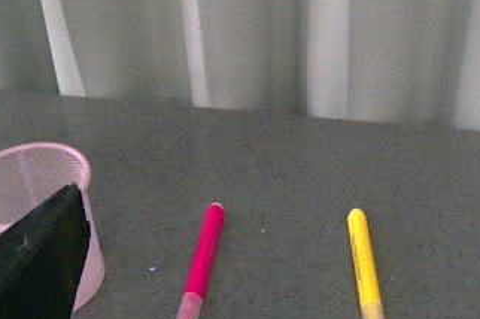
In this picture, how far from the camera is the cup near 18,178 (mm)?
About 445 mm.
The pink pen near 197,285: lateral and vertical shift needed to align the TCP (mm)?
Left 65 mm / down 293 mm.
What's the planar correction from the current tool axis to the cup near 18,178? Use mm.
Left 199 mm / down 222 mm.
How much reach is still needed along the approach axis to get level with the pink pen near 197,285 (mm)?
About 231 mm.
